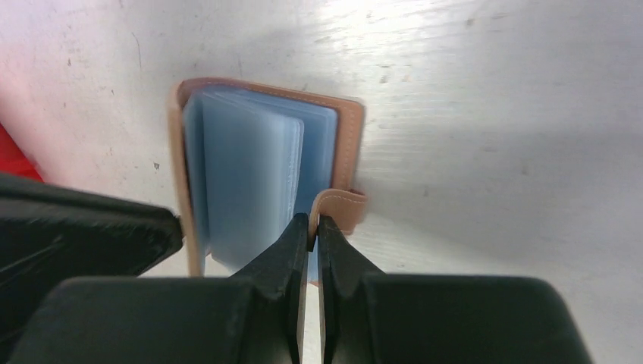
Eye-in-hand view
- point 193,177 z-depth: 6.5 in
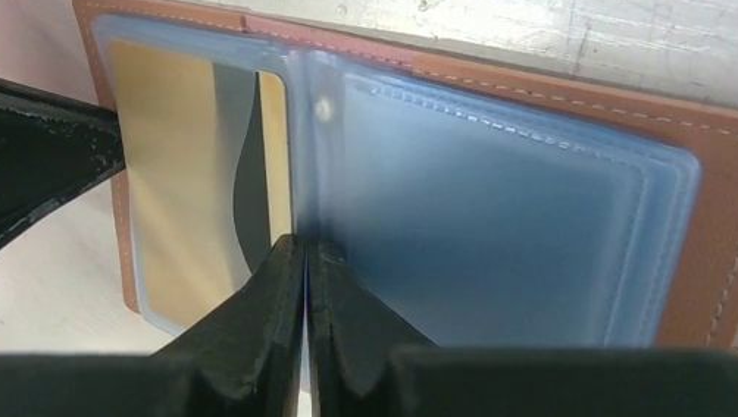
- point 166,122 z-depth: 6.1 in
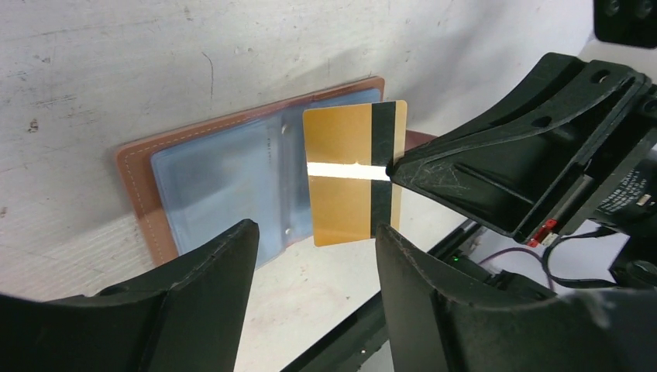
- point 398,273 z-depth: 4.0 in
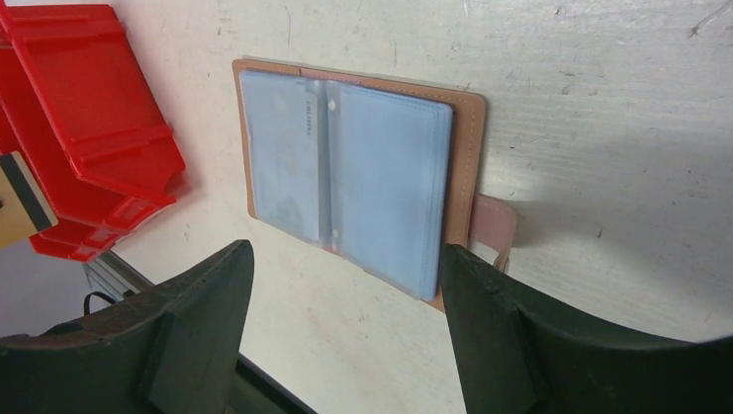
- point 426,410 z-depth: 10.0 in
